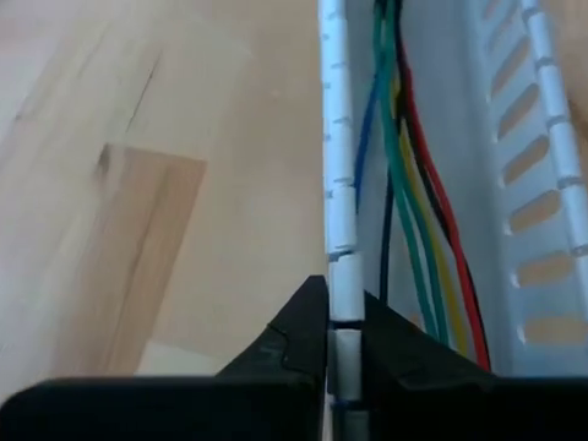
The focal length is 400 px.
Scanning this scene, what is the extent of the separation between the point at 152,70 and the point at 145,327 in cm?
11.7

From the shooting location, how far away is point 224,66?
18.4cm

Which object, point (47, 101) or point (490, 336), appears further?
point (47, 101)

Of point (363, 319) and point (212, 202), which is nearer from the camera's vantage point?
point (363, 319)

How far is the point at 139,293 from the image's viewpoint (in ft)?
0.484

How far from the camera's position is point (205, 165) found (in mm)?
165

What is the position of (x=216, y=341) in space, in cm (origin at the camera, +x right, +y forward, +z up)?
(-2.8, 14.0, -4.3)

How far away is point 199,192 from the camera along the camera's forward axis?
0.528 ft

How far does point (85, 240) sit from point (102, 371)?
0.167 ft

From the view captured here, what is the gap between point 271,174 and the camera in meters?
0.163

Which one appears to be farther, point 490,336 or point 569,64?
point 569,64

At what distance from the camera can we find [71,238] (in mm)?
156

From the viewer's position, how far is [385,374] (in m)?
0.062

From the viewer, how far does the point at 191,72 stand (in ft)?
0.601

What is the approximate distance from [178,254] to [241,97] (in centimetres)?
7.5

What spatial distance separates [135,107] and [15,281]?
87mm

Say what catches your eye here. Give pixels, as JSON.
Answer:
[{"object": "channel", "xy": [535, 184]}]

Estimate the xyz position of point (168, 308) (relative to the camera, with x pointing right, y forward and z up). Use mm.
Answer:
(-46, 145, -32)
